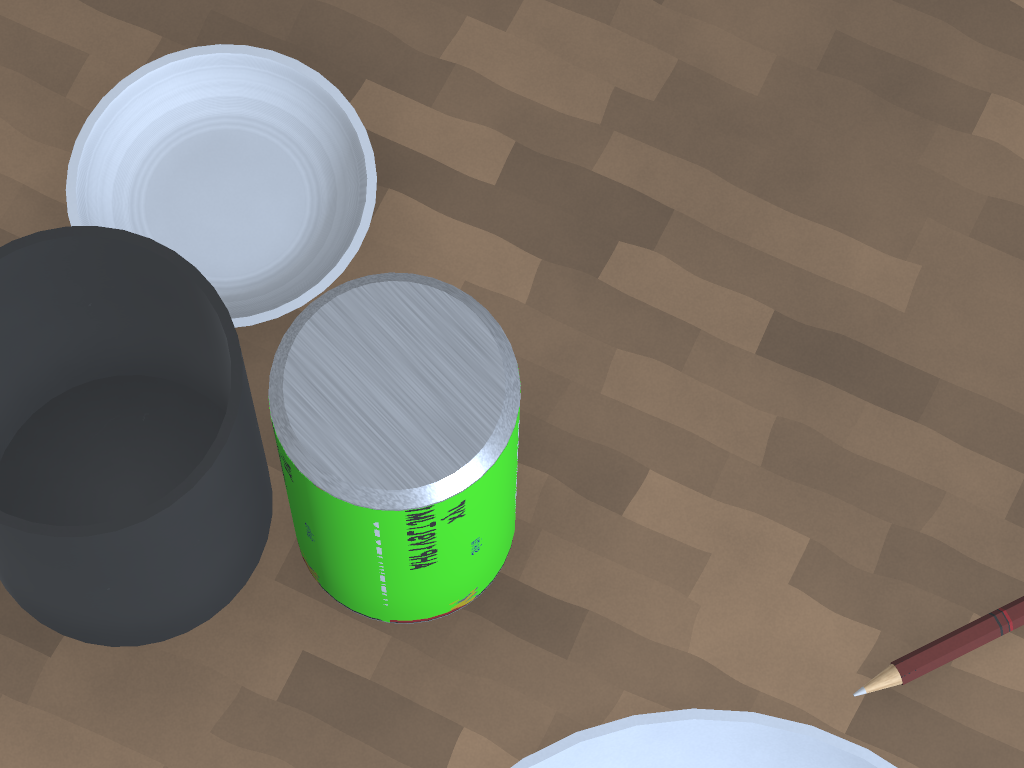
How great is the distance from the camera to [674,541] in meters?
0.841

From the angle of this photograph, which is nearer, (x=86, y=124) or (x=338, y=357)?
(x=338, y=357)

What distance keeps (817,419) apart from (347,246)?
15.3 cm

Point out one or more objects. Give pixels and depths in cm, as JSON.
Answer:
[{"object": "bowl", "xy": [231, 173], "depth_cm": 87.6}]

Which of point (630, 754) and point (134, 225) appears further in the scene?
point (134, 225)

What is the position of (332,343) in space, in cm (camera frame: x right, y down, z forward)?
(-4.7, -1.1, 73.1)

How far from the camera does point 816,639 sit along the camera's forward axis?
32.71 inches

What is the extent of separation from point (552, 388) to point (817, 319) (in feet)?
0.280

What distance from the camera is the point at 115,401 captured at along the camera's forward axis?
0.850 m

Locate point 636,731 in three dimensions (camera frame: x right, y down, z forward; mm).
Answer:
(35, 96, 775)

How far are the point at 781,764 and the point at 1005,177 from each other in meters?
0.214

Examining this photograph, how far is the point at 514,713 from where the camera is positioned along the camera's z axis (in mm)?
822

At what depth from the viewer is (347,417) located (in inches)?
28.50

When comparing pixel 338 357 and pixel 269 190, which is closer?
pixel 338 357

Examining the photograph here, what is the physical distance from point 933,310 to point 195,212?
23.2cm

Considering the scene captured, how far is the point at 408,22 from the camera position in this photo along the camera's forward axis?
89.9 cm

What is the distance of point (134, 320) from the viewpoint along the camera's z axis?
0.807 meters

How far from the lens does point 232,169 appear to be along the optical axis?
87.6cm
